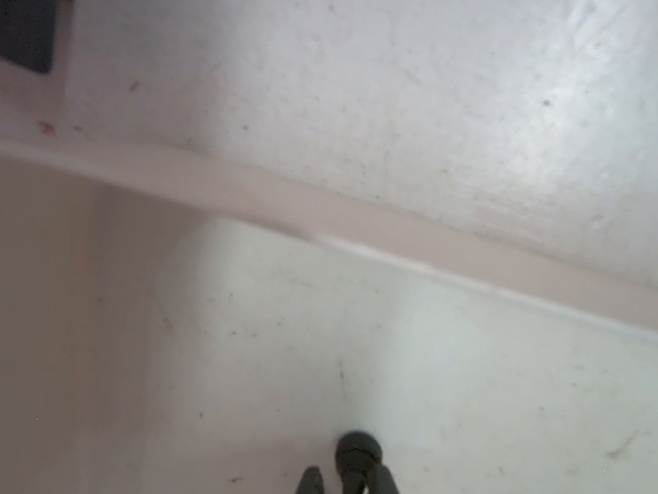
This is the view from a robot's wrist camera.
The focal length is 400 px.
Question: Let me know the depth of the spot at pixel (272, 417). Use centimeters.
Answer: ~10.2 cm

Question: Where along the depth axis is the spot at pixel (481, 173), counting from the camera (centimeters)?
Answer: ~8.0 cm

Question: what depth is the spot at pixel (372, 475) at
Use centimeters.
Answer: ~8.8 cm

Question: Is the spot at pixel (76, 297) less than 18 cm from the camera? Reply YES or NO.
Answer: YES

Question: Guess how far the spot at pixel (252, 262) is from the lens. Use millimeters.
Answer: ~88 mm

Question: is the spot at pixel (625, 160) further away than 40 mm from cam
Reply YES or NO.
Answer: YES

